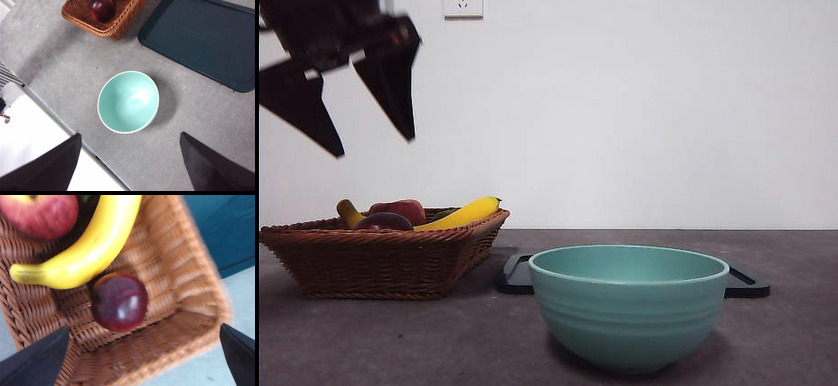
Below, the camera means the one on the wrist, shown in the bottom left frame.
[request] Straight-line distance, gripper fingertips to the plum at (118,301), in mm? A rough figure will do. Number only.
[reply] 78
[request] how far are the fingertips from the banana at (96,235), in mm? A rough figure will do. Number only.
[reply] 132
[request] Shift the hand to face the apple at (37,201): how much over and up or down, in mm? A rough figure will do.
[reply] left: 96, up: 67
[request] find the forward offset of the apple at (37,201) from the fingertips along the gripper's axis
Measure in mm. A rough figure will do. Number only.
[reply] 100
